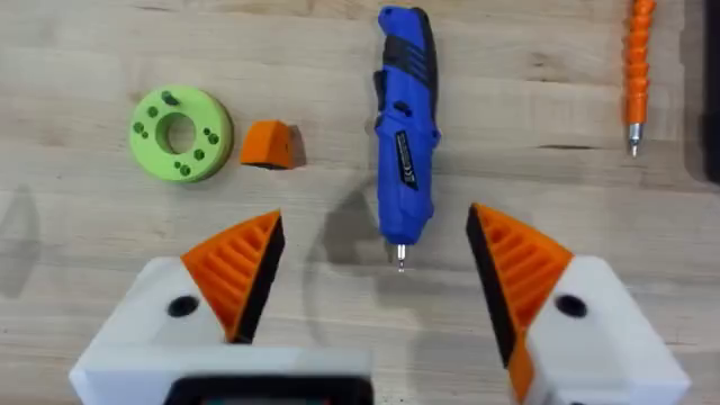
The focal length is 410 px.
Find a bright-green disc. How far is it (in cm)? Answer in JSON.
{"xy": [180, 134], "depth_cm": 38.9}
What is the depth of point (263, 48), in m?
0.387
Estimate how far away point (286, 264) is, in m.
0.388
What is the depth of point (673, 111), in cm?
37.4
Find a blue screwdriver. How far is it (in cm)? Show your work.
Position in the image: (406, 124)
Edge pixels: (377, 138), (439, 136)
Size in the image = √((439 − 377)² + (138 − 136)²) = 62 px
True size ≈ 5.5 cm
Depth = focal length × true size / size in the image = 410 × 5.5 / 62 = 36.4 cm
